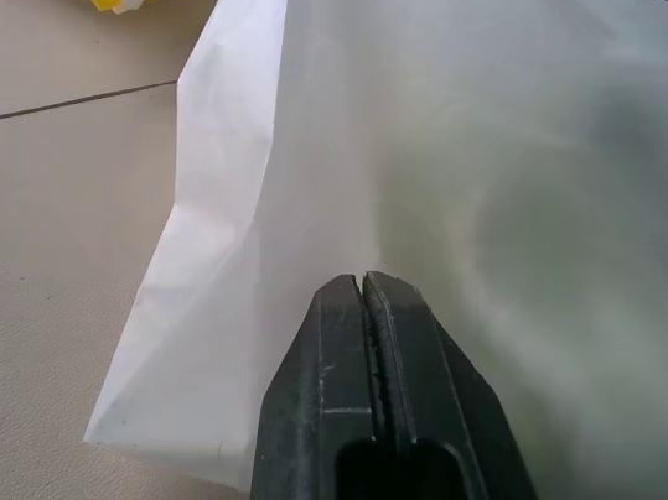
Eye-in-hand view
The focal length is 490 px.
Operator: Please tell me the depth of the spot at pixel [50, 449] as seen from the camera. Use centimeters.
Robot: 10.9
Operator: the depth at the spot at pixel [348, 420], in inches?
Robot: 2.3
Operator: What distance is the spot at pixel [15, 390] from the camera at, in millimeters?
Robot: 116
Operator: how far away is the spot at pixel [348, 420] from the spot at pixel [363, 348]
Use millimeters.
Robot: 12
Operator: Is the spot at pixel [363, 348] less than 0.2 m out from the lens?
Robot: Yes
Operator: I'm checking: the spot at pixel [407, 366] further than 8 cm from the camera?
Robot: No
